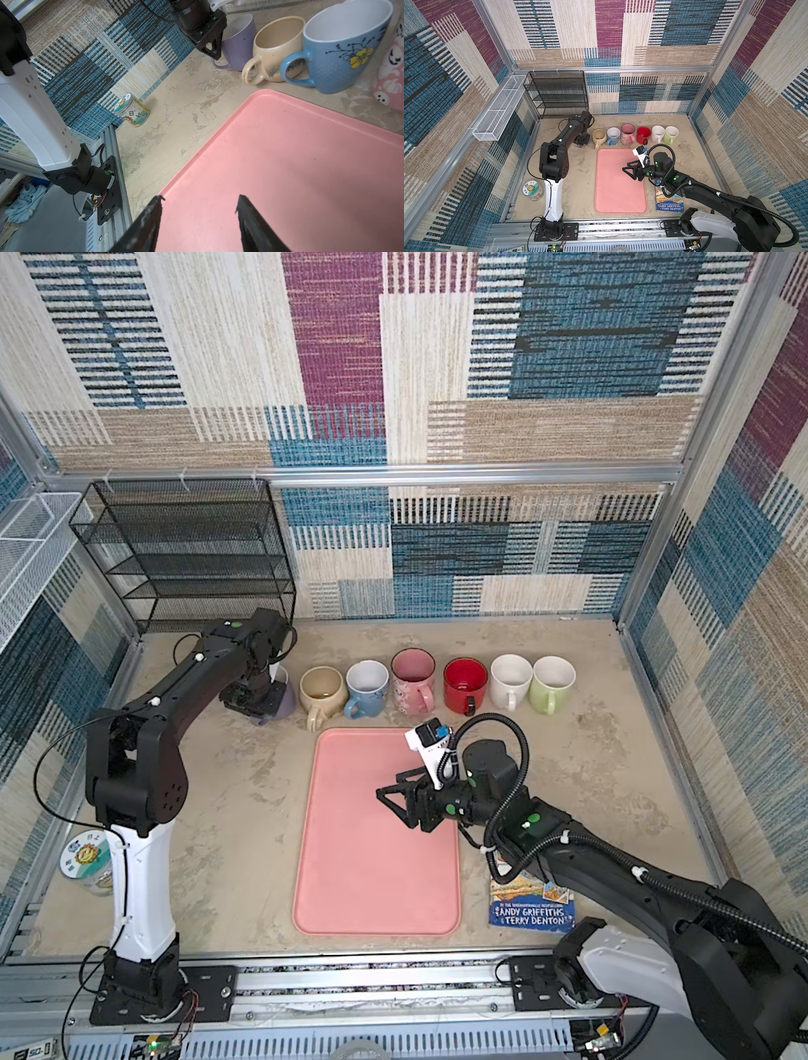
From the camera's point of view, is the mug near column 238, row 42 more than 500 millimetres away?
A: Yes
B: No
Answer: B
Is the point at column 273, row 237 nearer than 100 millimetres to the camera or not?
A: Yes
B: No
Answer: A
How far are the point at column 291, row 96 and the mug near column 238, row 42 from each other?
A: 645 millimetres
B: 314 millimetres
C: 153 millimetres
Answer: C
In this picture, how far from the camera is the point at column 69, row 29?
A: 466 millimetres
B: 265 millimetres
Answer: A
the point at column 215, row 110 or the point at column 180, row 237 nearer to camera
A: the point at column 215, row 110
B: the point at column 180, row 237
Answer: B
